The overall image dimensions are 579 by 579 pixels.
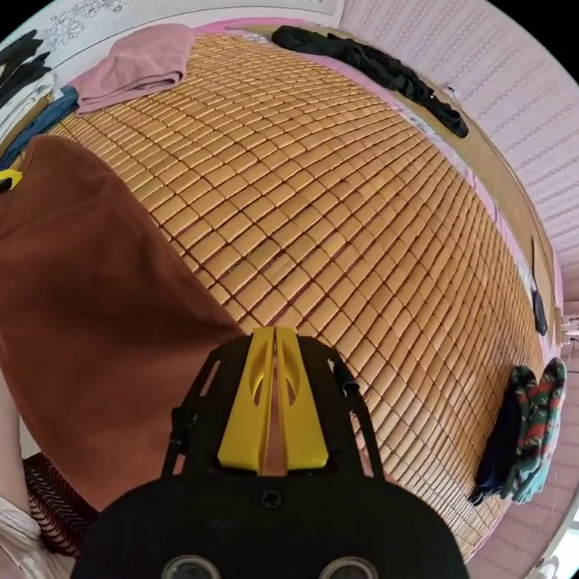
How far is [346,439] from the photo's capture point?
2.24 inches

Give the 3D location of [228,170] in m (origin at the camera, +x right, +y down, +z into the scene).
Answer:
(-0.080, -0.168, 0.277)

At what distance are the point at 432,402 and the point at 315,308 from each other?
247 millimetres

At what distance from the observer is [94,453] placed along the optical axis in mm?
128

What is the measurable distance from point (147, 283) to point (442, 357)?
1.399ft

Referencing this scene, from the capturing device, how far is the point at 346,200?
31.4 centimetres

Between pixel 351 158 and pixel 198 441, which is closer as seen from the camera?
pixel 198 441

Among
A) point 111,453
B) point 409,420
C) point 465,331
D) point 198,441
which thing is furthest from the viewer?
point 465,331

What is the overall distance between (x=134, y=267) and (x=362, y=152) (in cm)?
41.2

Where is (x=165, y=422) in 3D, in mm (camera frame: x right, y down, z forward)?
(-126, 130, 169)

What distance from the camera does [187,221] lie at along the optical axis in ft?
0.791

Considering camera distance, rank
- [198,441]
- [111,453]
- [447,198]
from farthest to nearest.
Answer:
[447,198] → [111,453] → [198,441]

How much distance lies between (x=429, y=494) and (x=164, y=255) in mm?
553

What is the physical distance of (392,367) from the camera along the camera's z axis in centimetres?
26.8

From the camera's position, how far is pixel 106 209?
17.4 cm

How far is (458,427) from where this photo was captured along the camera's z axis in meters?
0.277

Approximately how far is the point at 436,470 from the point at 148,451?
1.463ft

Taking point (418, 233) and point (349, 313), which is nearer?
point (349, 313)

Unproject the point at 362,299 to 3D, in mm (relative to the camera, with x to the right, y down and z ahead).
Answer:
(96, 11, 280)

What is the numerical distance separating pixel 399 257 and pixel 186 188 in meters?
0.318

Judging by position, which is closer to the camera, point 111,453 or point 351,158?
point 111,453

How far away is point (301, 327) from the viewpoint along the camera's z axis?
24.4 cm

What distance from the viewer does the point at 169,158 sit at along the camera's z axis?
0.262m
